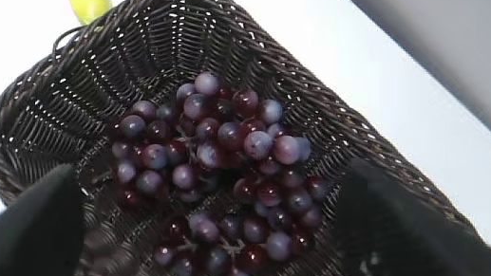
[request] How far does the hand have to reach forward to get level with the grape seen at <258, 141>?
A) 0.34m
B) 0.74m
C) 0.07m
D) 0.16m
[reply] D
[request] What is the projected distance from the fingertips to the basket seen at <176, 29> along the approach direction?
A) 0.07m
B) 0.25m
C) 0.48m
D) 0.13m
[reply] B
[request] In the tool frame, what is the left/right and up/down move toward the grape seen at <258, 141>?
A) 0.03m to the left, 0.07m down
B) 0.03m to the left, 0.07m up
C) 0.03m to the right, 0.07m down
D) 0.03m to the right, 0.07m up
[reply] C
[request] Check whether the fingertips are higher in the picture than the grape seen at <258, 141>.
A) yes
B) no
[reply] B
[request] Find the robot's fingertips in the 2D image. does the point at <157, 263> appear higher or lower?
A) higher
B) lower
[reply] B
